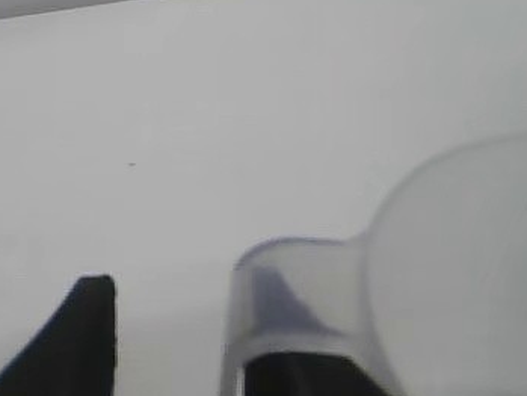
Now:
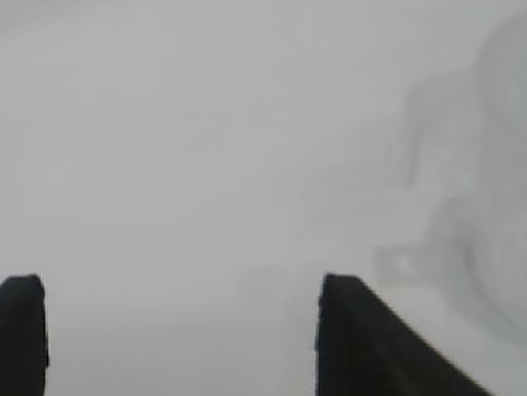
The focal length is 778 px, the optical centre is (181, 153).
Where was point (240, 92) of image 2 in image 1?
[74, 204]
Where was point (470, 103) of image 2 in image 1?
[390, 231]
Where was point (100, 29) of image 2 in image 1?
out of view
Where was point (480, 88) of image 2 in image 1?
[405, 207]
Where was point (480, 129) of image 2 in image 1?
[405, 275]
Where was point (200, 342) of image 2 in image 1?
out of view
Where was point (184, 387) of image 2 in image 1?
out of view
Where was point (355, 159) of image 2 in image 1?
[223, 322]
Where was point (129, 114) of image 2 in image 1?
out of view
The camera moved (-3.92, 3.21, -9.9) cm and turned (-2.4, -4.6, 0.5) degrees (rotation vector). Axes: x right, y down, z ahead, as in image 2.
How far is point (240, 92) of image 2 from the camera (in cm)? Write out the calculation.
Same point in image 1: (74, 204)
Lens distortion: small
Corrected for the turn = (74, 204) rotated by (2.4, 4.6, -0.5) degrees = (138, 172)
Shift in x = 138 - 240 = -102 px
Pixels from centre = 138 - 181 = -43 px
Depth = (focal length × move right - pixels from centre × move ahead) / shift = (778 × (-3.92) - (-43) × (-9.9)) / (-102) = (-3049.76 - 425.7) / (-102) = -3475.46 / (-102) = 34.1 cm
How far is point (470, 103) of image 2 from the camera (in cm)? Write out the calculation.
Same point in image 1: (390, 231)
Lens distortion: small
Corrected for the turn = (390, 231) rotated by (2.4, 4.6, -0.5) degrees = (458, 198)
Shift in y = 198 - 103 = 95 px
Pixels from centre = 198 - 153 = 45 px
Depth = (focal length × move down - pixels from centre × move ahead) / shift = (778 × 3.21 - 45 × (-9.9)) / 95 = (2497.38 - (-445.5)) / 95 = 2942.88 / 95 = 31.0 cm
